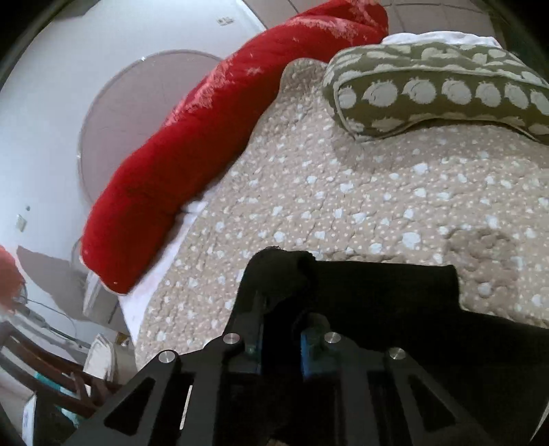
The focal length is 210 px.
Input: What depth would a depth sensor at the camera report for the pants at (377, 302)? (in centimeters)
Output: 13.8 cm
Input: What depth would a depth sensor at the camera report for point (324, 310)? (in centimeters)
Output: 15.4 cm
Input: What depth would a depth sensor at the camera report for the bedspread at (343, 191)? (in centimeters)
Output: 23.2 cm
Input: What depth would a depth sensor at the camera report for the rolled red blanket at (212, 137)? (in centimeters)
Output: 36.8 cm
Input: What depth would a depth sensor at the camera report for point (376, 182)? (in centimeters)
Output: 21.2 cm
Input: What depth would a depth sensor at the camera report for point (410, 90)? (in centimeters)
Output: 15.7 cm
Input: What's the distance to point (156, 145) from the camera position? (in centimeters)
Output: 33.4 cm
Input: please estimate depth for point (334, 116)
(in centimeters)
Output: 26.0 cm
